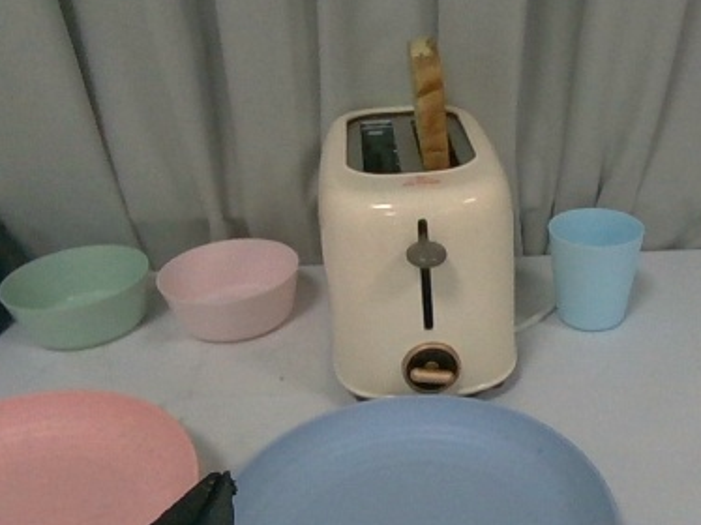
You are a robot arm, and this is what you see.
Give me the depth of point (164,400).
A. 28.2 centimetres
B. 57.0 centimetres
B.
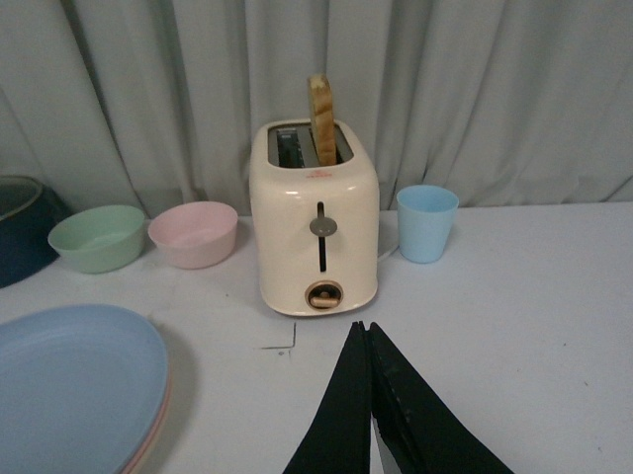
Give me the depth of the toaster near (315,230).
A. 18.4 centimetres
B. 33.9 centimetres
B.
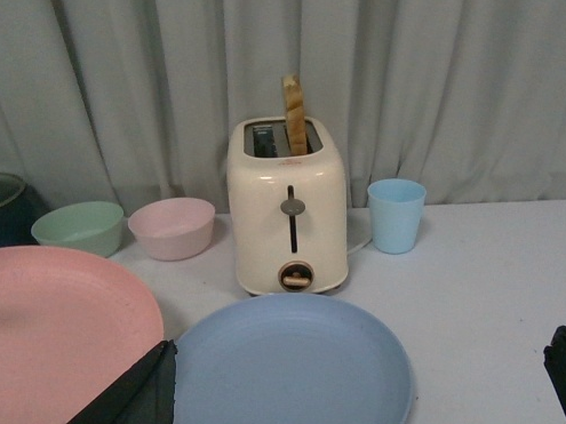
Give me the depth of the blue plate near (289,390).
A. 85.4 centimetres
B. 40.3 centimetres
B.
